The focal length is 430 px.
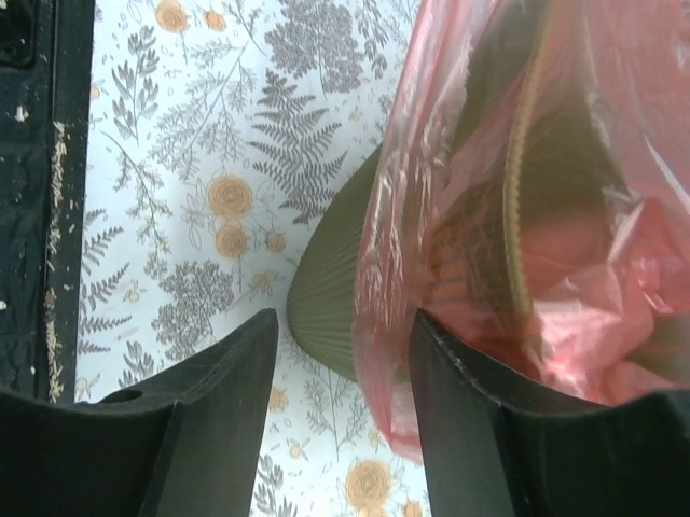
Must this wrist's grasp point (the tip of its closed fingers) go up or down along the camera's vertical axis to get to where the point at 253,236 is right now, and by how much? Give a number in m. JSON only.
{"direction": "up", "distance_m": 0.043}

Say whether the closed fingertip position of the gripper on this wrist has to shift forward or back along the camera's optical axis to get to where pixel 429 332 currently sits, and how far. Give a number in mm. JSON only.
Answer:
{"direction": "back", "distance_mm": 29}

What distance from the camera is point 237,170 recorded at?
0.386 metres

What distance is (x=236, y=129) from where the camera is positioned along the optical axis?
1.284ft

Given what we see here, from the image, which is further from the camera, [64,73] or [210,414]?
[64,73]

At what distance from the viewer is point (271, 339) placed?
0.136m

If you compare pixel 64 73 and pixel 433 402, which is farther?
pixel 64 73

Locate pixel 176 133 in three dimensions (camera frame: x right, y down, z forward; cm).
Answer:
(-14.9, -11.5, 37.0)

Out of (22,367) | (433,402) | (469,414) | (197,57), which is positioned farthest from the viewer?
(197,57)

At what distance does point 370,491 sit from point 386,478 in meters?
0.019

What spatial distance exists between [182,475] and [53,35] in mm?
422

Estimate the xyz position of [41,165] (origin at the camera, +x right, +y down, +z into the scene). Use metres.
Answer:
(-0.242, -0.078, 0.333)

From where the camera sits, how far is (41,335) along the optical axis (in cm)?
31.5

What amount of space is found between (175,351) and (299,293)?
0.111 metres

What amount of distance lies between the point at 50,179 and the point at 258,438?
32.3cm

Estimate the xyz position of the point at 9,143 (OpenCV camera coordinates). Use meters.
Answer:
(-0.261, -0.093, 0.325)

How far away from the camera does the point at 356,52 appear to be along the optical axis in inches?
17.94

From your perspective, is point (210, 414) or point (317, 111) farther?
point (317, 111)

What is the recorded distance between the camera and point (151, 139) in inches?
14.23

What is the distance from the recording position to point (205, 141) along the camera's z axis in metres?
0.379

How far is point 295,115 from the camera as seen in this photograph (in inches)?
16.40

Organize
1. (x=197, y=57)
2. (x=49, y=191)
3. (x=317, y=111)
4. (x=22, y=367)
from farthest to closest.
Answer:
(x=317, y=111) > (x=197, y=57) > (x=49, y=191) > (x=22, y=367)

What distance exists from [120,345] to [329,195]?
225 mm

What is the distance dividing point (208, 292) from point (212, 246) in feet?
0.132

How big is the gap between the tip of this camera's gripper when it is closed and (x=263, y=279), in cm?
24.1

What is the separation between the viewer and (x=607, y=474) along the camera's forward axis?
43 mm

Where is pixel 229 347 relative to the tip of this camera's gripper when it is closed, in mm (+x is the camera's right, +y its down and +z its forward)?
(-27, 2, -44)
